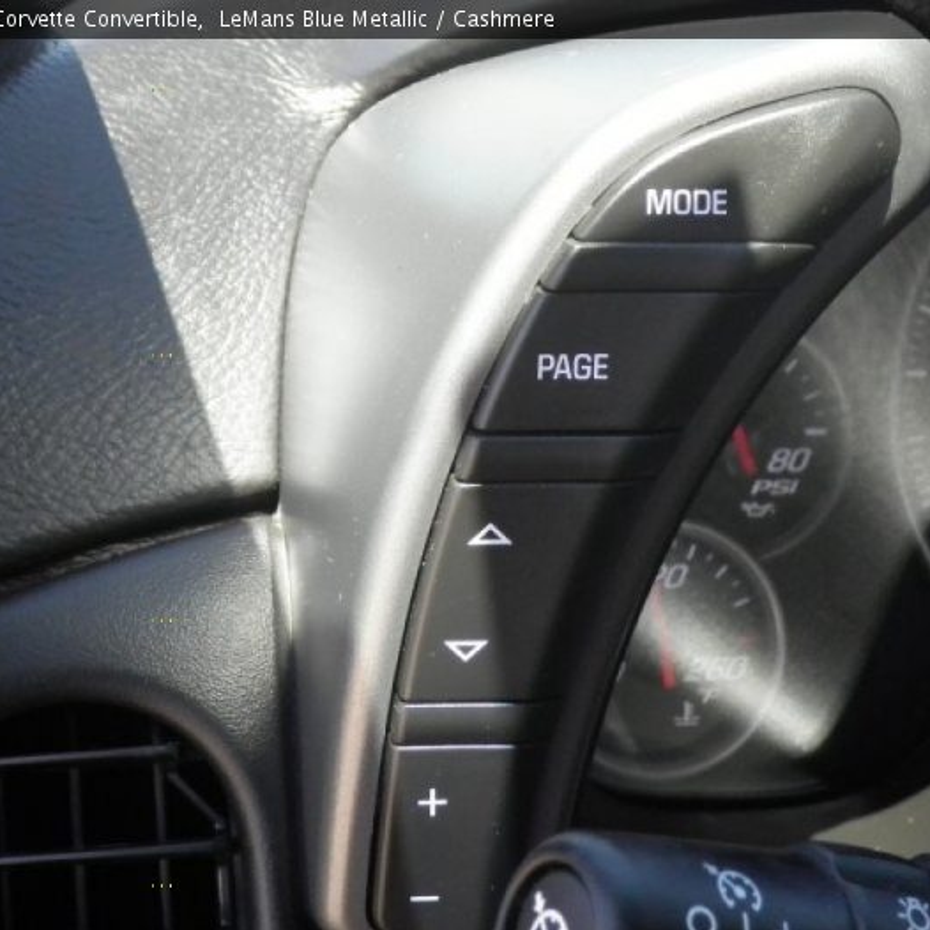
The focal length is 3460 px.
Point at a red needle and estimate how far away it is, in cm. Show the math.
Pixel: (663, 639)
Opposite edges: (655, 584), (670, 688)
Apparent size = sqrt((670 - 655)^2 + (688 - 584)^2) = 105 px
True size ≈ 1.7 cm
Distance from the camera = focal length * true size / apparent size = 3460 * 1.7 / 105 = 56.0 cm
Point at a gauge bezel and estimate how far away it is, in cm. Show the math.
Pixel: (711, 757)
Opposite edges: (647, 792), (754, 559)
Apparent size = sqrt((754 - 647)^2 + (792 - 559)^2) = 256 px
True size ≈ 4.2 cm
Distance from the camera = focal length * true size / apparent size = 3460 * 4.2 / 256 = 56.8 cm
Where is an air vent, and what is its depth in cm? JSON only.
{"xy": [85, 870], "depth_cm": 48.8}
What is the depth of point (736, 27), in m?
0.477
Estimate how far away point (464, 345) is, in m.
0.466
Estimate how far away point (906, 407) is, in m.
0.570
